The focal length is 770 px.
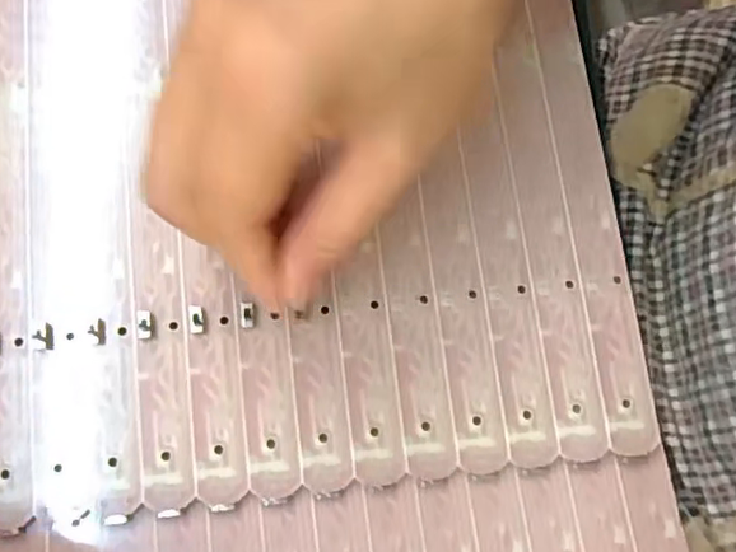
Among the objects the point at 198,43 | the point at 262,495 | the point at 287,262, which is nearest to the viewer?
the point at 198,43

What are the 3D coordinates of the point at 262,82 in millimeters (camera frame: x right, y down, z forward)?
(-26, -47, 183)

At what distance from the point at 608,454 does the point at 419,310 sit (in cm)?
7.9

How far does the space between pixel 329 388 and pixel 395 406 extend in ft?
0.075

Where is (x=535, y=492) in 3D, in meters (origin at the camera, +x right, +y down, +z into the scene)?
(0.055, 0.072, 0.261)

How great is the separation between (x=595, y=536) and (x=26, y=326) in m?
0.202

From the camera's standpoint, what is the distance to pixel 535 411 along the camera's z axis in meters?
0.263

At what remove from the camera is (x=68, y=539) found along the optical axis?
9.59 inches

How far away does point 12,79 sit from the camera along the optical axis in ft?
0.904

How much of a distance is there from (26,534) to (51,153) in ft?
0.427

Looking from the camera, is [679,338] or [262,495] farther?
[679,338]

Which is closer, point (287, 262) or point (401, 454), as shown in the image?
point (287, 262)

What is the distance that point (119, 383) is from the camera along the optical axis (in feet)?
0.830

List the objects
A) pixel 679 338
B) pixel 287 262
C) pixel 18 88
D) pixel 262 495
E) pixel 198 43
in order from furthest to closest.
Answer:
pixel 679 338 > pixel 18 88 > pixel 262 495 > pixel 287 262 > pixel 198 43

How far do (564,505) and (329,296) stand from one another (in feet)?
0.343

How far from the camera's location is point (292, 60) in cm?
18.3

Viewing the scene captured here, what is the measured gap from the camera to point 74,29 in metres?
0.283

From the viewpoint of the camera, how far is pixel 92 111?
0.274 meters

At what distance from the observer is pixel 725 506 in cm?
34.4

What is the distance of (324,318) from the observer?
0.263 m

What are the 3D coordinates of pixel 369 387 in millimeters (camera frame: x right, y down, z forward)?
(0, 37, 260)

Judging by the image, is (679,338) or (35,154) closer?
(35,154)

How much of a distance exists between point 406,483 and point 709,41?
29.9 cm
